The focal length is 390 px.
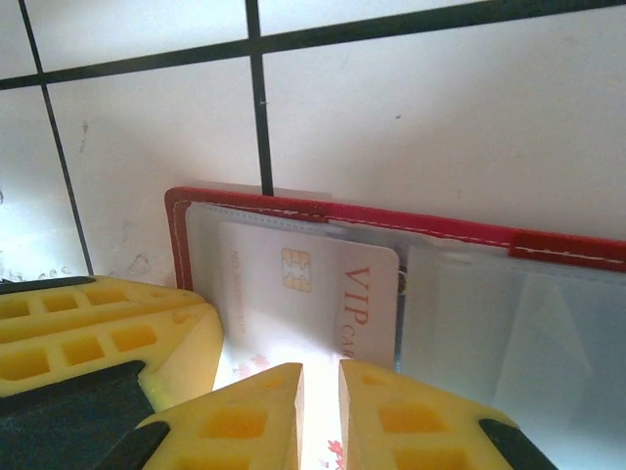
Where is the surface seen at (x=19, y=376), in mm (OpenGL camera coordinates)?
(-65, -30, -84)

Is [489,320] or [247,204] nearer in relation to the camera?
[489,320]

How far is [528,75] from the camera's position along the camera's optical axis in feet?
0.233

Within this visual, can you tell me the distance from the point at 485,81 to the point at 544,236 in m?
0.033

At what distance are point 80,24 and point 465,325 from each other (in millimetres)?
146

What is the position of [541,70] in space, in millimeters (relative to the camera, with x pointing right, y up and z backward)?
(42, 31, -70)

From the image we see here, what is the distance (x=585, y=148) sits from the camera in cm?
7.0

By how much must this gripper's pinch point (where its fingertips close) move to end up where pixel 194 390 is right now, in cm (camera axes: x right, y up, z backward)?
(-3.4, -0.7, -1.1)

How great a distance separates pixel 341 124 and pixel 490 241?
4.3cm

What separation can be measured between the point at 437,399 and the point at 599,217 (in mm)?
46

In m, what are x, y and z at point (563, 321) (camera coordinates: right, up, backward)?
(0.048, -0.016, -0.074)

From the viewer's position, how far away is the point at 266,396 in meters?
0.073

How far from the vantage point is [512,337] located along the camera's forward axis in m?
0.079

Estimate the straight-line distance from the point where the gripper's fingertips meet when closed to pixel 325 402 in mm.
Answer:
23

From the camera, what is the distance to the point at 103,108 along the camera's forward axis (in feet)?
0.432

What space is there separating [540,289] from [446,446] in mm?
37

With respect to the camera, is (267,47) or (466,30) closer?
(466,30)

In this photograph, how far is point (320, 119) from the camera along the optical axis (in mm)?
94

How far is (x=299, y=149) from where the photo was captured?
0.099 m

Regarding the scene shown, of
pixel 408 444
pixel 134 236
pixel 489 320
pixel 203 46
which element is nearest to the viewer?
pixel 408 444

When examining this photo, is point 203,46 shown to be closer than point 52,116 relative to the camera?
Yes

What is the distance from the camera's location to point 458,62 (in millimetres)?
76

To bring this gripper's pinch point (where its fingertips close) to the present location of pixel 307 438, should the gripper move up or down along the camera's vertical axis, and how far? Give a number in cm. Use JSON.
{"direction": "down", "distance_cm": 2.8}

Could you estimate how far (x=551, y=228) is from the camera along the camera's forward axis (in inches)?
3.03

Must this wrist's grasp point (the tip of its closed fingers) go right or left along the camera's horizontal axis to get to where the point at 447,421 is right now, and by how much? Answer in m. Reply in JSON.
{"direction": "right", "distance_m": 0.020}

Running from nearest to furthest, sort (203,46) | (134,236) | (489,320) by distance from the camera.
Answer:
(489,320), (203,46), (134,236)

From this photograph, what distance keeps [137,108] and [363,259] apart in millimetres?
89
